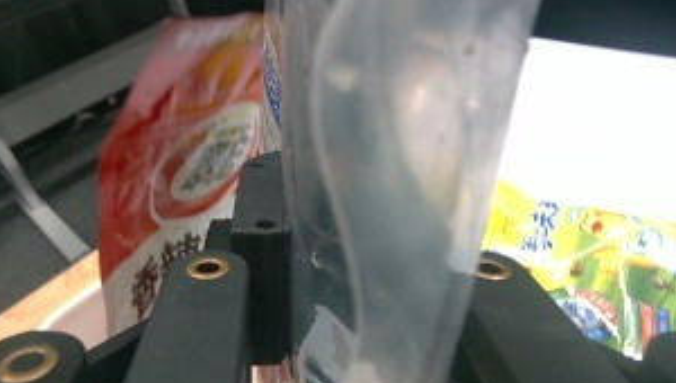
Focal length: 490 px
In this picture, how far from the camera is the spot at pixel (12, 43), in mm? About 1553 mm.
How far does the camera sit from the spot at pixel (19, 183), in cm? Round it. About 145 cm.
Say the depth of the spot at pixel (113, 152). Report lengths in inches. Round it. About 6 in.
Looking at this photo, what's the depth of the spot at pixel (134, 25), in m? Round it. About 1.85 m.
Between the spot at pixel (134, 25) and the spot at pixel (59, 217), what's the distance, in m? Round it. About 0.80 m.
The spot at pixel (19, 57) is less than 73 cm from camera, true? No.
